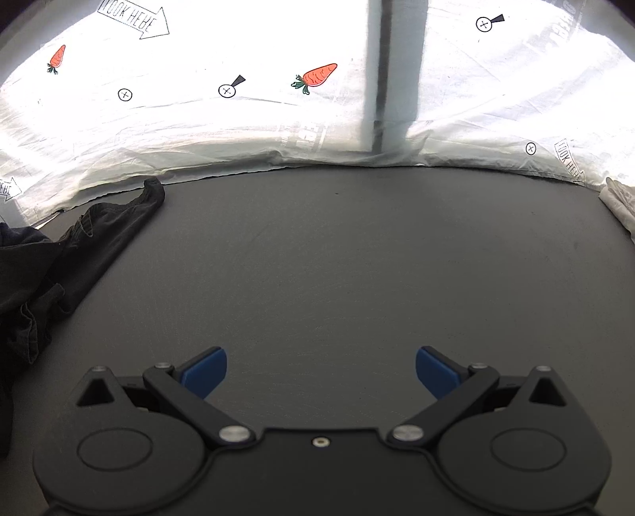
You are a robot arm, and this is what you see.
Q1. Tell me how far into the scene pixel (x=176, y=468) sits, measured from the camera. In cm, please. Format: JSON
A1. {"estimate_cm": 4.2}

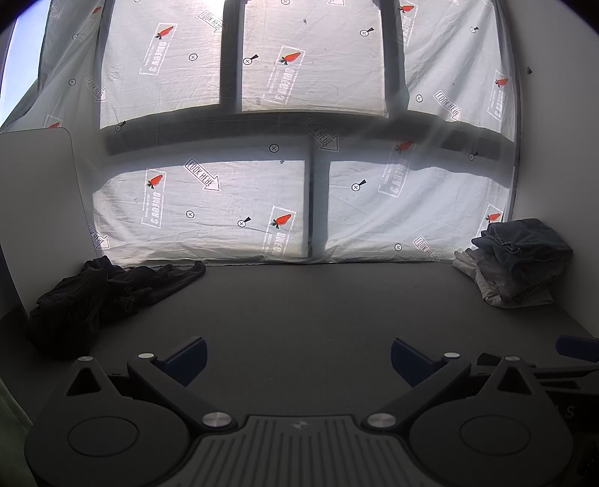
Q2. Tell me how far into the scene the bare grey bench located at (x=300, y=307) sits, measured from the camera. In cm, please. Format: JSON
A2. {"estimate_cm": 73.5}

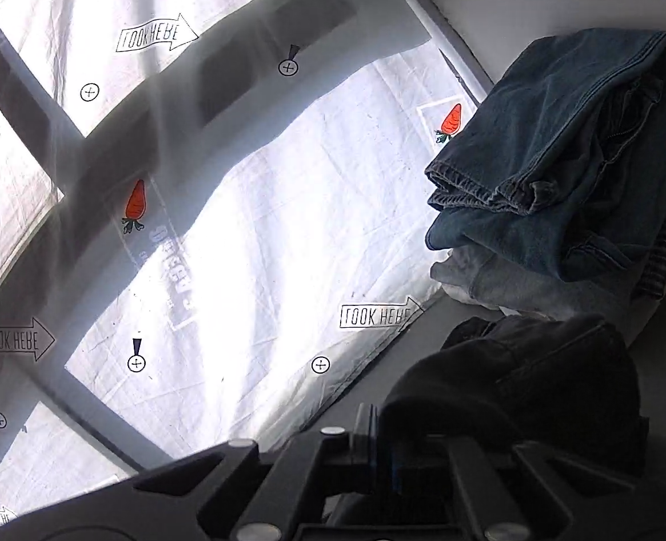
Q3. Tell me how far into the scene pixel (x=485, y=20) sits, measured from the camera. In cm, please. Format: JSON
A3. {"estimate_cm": 54.9}

